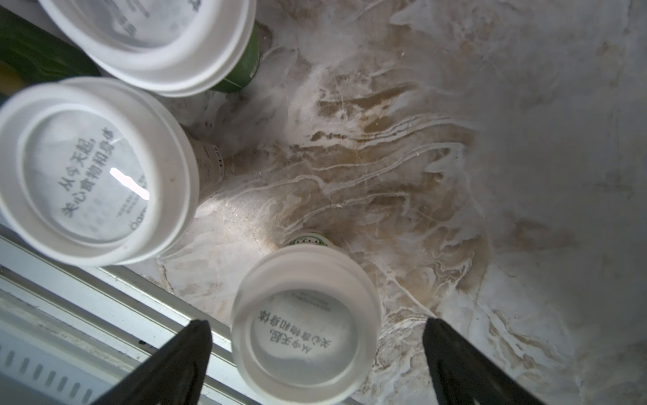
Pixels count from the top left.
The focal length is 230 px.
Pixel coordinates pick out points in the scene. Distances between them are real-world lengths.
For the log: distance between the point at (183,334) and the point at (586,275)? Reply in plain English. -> I get 284 millimeters.
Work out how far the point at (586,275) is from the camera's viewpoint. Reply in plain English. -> 183 millimeters.
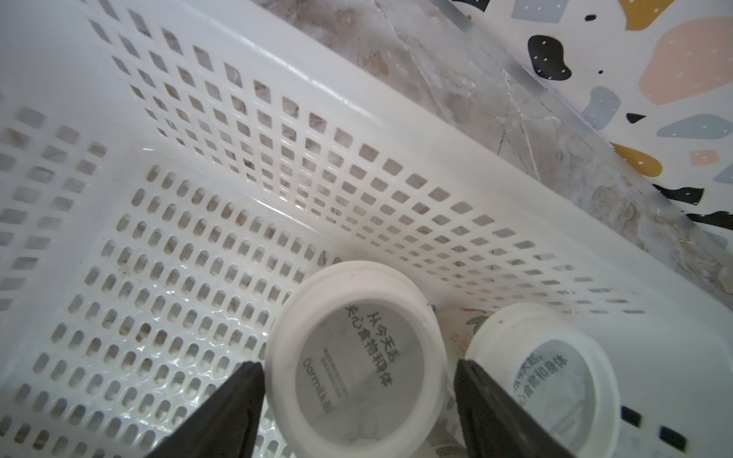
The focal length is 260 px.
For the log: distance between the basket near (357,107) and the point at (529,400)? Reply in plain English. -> I get 144 millimeters.
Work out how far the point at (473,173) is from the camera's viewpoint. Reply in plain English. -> 88 millimeters.
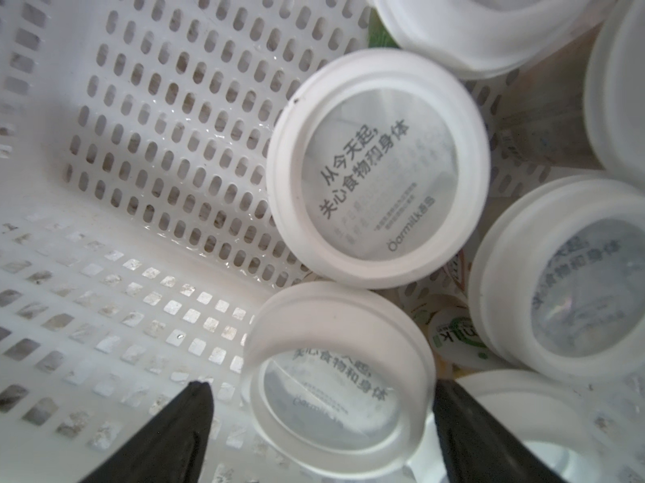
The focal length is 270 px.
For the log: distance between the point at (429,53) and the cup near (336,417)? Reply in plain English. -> I get 114 millimeters.
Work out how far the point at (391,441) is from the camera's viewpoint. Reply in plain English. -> 97 millimeters.
